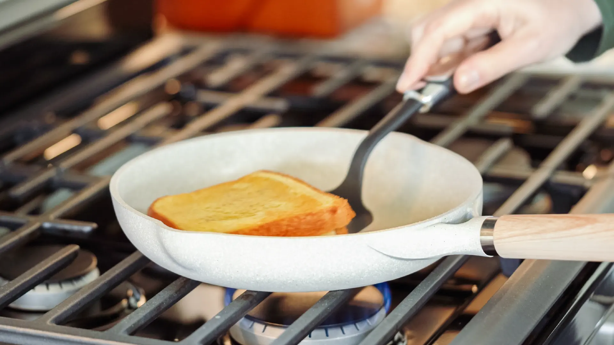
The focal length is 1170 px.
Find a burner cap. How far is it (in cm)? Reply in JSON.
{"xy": [304, 300], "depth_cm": 74.8}
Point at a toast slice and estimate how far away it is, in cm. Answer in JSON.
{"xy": [256, 207], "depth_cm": 76.5}
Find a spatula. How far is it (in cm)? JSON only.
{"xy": [396, 119], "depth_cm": 83.3}
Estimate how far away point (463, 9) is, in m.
0.875
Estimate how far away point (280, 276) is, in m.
0.673
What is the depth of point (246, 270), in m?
0.674
